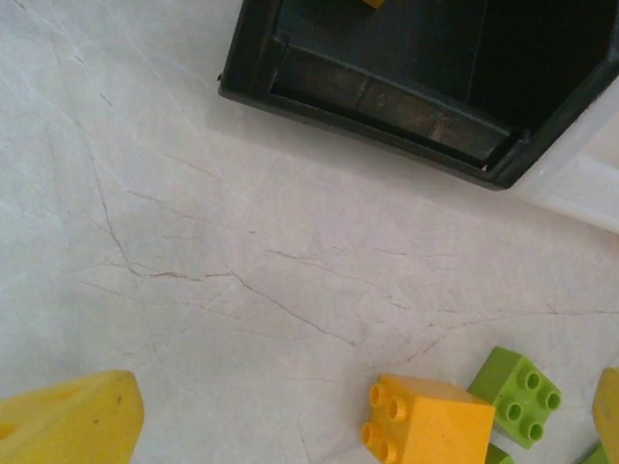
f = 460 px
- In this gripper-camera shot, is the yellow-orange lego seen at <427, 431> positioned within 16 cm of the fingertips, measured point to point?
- yes
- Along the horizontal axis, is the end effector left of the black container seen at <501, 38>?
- yes
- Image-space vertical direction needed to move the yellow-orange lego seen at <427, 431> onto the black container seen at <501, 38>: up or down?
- up
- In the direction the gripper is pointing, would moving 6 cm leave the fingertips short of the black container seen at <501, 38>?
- yes
